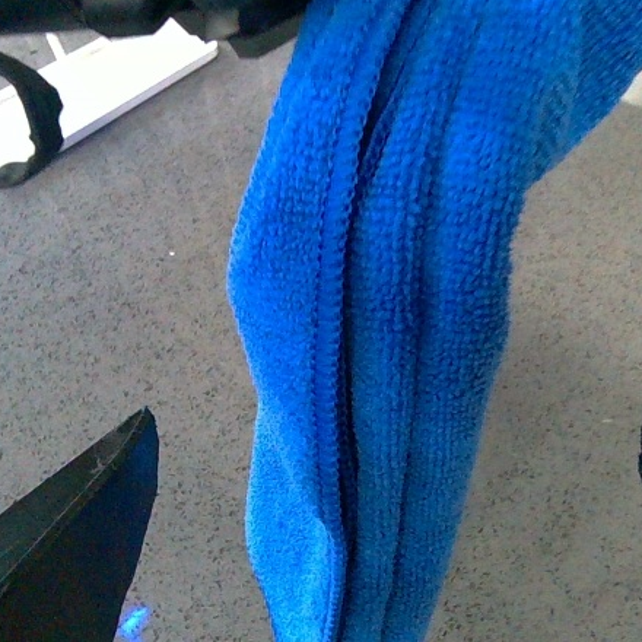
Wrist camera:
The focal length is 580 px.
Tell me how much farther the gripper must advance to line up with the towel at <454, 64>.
roughly 0.014 metres

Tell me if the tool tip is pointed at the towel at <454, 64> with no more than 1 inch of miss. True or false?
false

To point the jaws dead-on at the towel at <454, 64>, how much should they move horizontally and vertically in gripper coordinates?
0.009 metres to the right and 0.057 metres up

